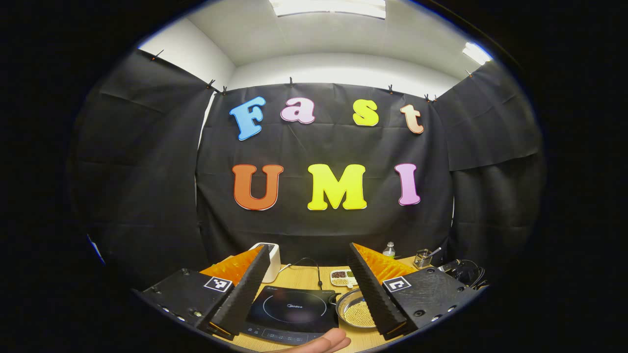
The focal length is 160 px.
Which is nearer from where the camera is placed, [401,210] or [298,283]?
[298,283]

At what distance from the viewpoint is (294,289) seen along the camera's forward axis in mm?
453

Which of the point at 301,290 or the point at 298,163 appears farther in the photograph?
the point at 298,163

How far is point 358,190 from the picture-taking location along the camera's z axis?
33.89 inches

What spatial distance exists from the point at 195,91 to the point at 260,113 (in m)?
0.600

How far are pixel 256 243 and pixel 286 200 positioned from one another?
34.0 centimetres

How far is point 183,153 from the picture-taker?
0.696m

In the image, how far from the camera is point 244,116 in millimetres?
904

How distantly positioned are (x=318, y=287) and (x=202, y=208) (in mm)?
805

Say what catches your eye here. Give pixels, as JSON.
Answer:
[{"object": "cooktop", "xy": [293, 309]}, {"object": "pot", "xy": [354, 313]}]

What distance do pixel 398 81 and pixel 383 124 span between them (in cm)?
82.8

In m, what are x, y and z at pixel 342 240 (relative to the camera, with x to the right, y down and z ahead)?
(0.167, 0.394, 0.807)

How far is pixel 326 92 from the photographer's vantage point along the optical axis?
3.141ft

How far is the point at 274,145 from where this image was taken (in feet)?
2.924

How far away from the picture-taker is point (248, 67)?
1.368m

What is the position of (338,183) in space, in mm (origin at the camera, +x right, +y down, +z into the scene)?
(147, 26, 870)

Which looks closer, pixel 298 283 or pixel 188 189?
pixel 298 283

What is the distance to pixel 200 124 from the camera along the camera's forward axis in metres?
0.823
